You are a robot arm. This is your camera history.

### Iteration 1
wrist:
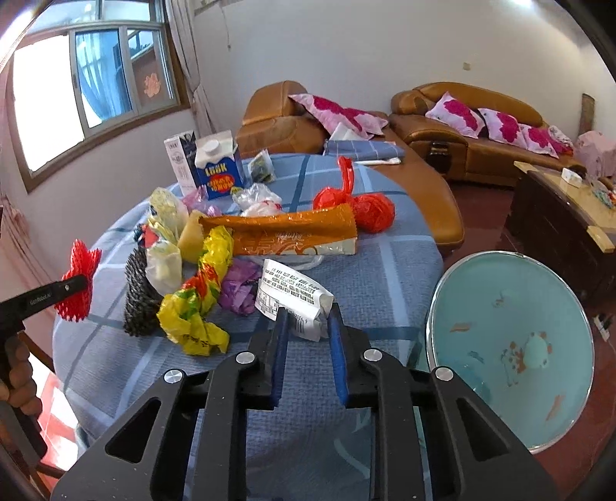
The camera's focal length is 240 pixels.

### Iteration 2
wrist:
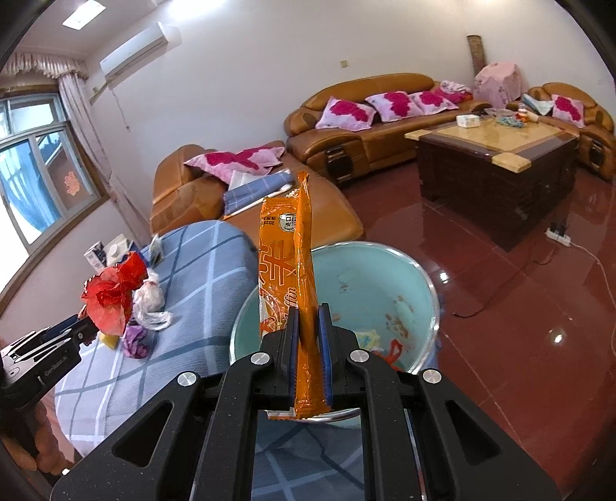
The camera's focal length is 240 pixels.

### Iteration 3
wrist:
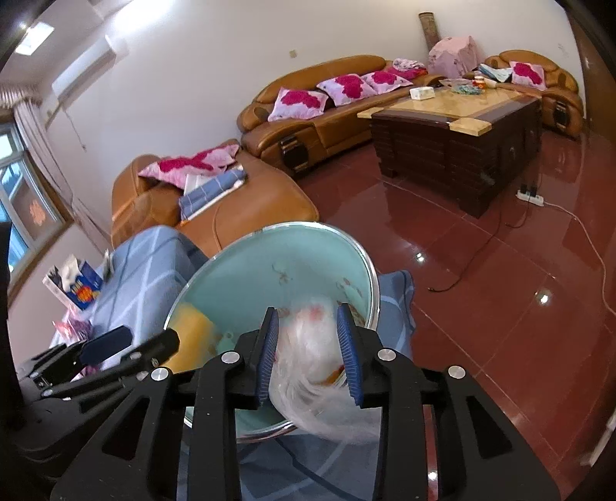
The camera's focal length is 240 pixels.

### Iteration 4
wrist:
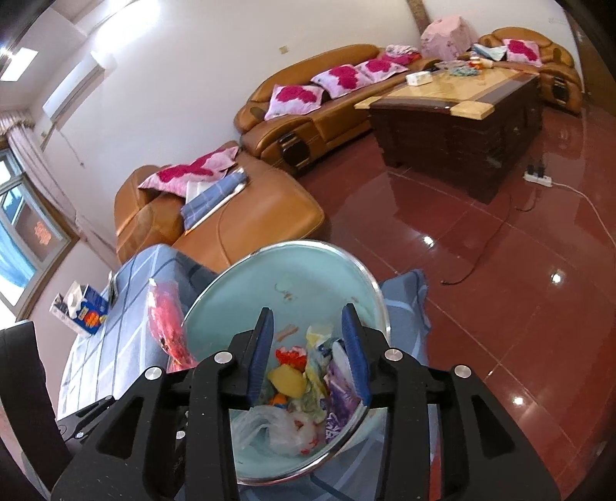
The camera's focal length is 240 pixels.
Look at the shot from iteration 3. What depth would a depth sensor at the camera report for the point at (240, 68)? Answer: about 1948 millimetres
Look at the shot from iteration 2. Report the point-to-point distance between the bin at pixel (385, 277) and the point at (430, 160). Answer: about 1211 millimetres
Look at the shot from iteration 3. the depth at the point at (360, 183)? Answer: about 1509 millimetres
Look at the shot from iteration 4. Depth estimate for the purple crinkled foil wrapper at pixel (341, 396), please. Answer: about 213 millimetres
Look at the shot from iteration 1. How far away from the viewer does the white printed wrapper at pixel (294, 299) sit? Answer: about 126 millimetres
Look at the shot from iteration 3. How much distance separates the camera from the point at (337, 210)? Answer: about 1387 millimetres
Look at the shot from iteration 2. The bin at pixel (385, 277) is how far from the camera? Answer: about 304 millimetres
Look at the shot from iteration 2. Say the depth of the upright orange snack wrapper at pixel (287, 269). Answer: about 143 millimetres
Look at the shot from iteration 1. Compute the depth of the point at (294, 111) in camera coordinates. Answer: about 1239 millimetres
